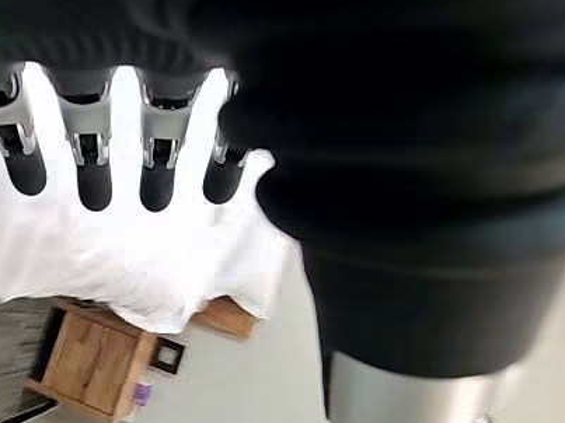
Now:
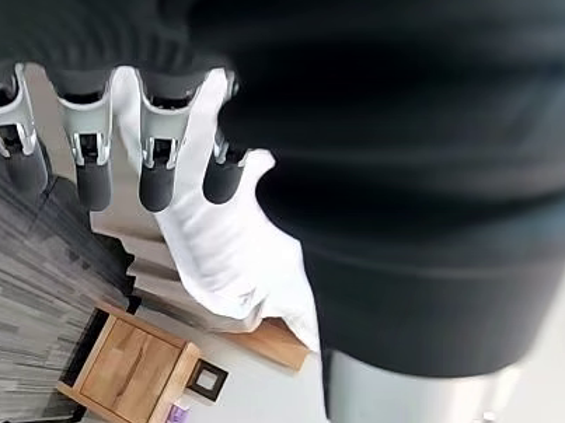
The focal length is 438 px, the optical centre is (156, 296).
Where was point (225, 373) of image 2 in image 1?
[182, 347]
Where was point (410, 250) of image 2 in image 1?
on the gripper
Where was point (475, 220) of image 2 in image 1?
on the gripper
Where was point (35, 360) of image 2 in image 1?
[1, 370]
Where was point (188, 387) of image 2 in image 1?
[150, 364]
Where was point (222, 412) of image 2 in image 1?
[185, 384]
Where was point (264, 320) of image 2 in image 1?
[213, 299]
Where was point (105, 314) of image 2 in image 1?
[62, 311]
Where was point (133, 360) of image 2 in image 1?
[95, 353]
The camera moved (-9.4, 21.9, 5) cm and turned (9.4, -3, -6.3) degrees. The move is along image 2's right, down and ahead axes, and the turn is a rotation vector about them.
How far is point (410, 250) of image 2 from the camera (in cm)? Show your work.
In image 1: it moves with the camera, so can't triangulate
Estimated depth ≈ 6.8 cm
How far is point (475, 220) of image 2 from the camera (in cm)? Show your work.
In image 1: it moves with the camera, so can't triangulate
Estimated depth ≈ 6.2 cm
